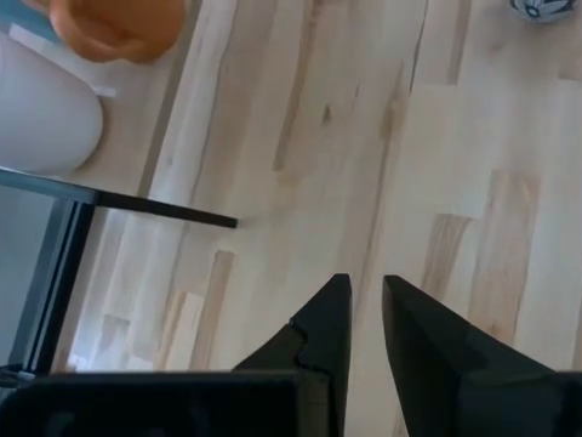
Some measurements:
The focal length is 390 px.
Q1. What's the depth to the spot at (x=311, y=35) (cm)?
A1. 44.3 cm

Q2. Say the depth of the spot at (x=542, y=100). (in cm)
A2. 33.9 cm

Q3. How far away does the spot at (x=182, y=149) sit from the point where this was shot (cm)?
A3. 48.1 cm

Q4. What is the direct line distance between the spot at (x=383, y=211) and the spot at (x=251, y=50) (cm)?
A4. 25.2 cm

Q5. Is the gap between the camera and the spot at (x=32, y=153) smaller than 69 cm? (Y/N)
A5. Y

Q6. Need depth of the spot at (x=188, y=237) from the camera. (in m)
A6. 0.456 m

